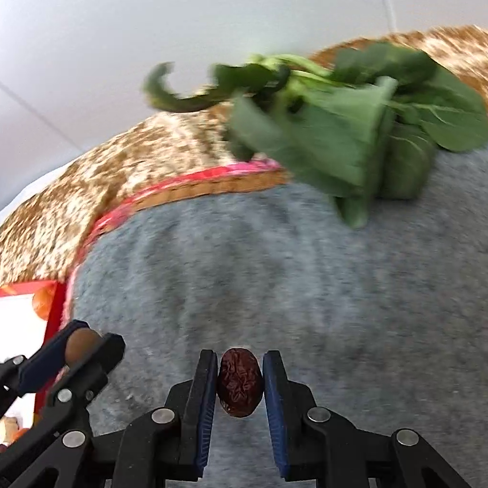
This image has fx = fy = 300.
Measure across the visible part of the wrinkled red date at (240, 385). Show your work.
Physical span ~ 2.9 cm
Edge pixels: (240, 347), (240, 418)
Span in the image = 418 - 347 = 71 px
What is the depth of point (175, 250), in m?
0.183
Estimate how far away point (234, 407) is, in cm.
10.7
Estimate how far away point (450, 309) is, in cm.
10.6
